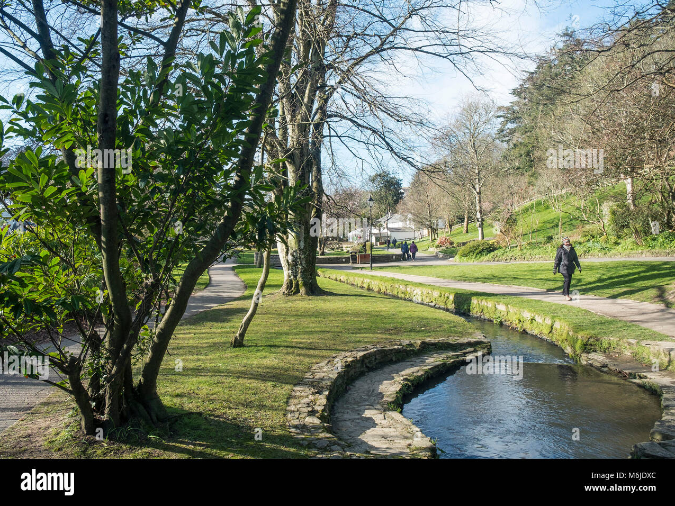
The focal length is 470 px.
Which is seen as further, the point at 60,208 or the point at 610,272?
the point at 610,272

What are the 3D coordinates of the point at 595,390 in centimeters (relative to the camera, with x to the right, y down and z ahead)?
(380, 203, 685)

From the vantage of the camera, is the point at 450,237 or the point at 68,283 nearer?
the point at 68,283

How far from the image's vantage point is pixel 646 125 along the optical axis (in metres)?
10.6

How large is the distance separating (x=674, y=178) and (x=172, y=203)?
1911cm

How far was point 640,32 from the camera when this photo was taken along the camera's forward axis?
29.0 ft

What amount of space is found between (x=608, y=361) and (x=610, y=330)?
119 centimetres

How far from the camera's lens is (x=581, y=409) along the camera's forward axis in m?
6.19

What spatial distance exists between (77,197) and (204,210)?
921 mm

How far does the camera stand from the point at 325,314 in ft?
38.1

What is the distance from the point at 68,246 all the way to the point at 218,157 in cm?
146

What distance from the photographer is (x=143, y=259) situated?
403cm

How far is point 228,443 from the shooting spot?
402 cm

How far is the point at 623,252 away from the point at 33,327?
20.6m

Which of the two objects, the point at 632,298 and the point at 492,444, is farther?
the point at 632,298

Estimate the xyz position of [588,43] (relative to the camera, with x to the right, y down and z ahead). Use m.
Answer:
(4.51, -3.76, 8.36)

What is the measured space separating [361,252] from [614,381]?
35.0m

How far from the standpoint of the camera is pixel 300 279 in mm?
14392

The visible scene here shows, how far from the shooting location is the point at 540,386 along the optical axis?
7.19 m

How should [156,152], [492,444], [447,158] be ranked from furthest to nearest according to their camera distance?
1. [447,158]
2. [492,444]
3. [156,152]

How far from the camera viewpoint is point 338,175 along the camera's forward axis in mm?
10352

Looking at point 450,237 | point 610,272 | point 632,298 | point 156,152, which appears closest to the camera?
point 156,152

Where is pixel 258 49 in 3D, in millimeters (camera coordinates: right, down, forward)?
(-622, -1593, 3653)
